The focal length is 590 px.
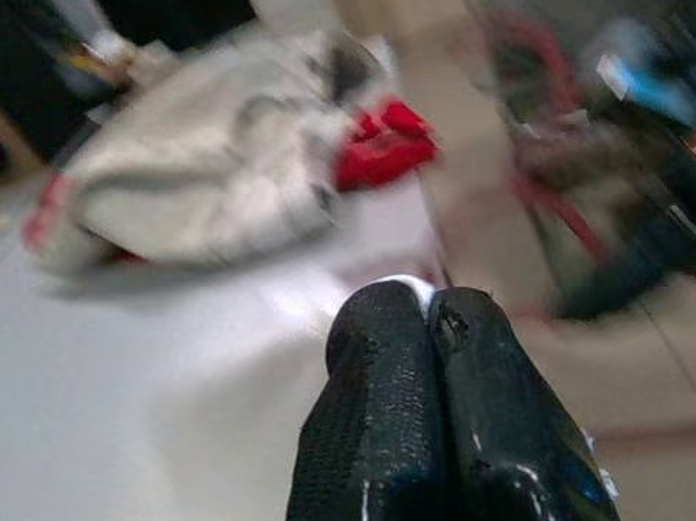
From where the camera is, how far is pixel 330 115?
694 mm

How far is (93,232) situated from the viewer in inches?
24.99

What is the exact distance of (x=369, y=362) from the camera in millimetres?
69

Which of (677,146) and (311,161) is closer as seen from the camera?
(677,146)

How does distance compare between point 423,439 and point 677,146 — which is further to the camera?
point 677,146

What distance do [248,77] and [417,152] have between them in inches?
10.44

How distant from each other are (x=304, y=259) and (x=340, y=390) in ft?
1.621

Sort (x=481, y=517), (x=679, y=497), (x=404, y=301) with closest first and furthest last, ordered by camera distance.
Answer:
(x=481, y=517)
(x=404, y=301)
(x=679, y=497)

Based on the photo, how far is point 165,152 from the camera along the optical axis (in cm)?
64.0

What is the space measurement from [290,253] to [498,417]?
521 millimetres

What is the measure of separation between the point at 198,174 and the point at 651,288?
50.3 cm

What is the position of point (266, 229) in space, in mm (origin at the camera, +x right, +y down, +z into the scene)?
(-79, -29, 568)

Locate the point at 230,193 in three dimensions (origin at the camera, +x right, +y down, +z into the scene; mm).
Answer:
(-127, -72, 634)

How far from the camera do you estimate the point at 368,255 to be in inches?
20.70

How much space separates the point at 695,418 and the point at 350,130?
2.518 ft

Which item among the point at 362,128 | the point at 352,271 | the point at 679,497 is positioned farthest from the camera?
the point at 679,497

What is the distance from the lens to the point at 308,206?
1.817ft

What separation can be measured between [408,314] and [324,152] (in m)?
0.589

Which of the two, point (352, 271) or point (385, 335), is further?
point (352, 271)

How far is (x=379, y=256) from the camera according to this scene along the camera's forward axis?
20.38 inches

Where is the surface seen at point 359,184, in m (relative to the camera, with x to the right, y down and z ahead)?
(0.012, -0.080, 0.626)

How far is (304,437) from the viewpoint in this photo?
0.214 ft

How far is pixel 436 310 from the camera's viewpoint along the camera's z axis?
0.278 feet
